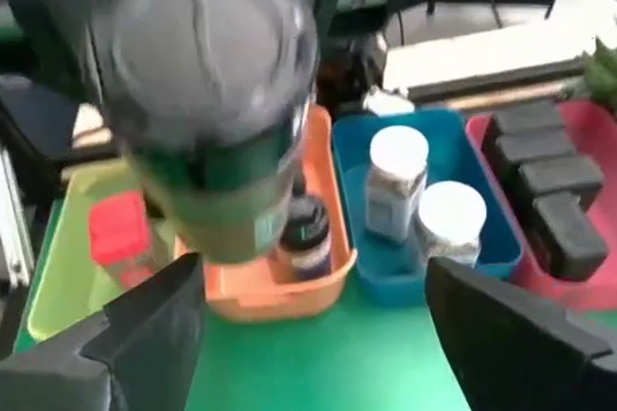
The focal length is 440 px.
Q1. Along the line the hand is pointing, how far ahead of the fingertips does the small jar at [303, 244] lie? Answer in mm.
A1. 199 mm

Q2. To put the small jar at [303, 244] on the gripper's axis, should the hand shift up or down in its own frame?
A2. Down

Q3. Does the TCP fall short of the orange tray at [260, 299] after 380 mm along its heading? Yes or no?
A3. No

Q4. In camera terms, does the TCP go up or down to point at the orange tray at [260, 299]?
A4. Down

